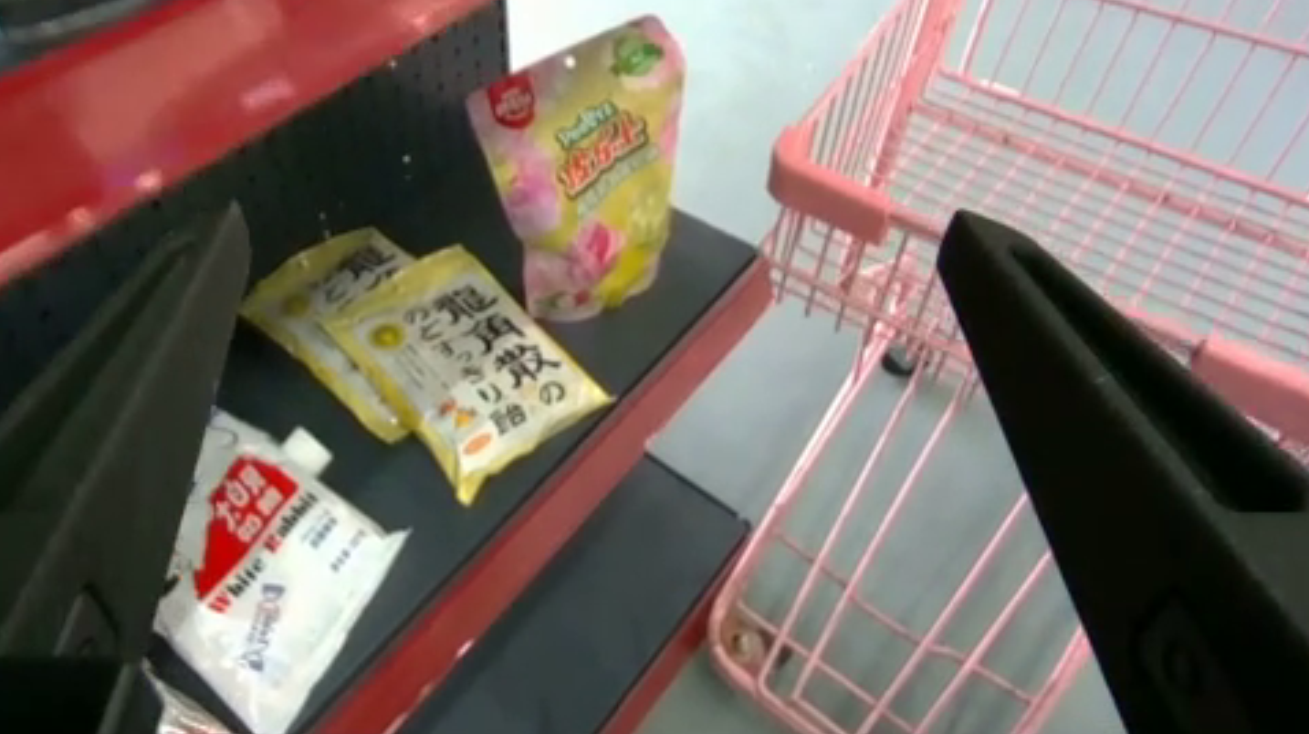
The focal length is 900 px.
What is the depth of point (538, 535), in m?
0.60
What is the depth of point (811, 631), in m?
1.00
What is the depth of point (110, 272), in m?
0.61
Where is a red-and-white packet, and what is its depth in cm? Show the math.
Location: (280, 560)
Edge pixels: (192, 668), (324, 453)
Apparent span = √((324 - 192)² + (668 - 453)²) = 252 px
Actual span ≈ 14.7 cm
Depth = focal length × actual span / apparent span = 900 × 14.7 / 252 = 52.5 cm
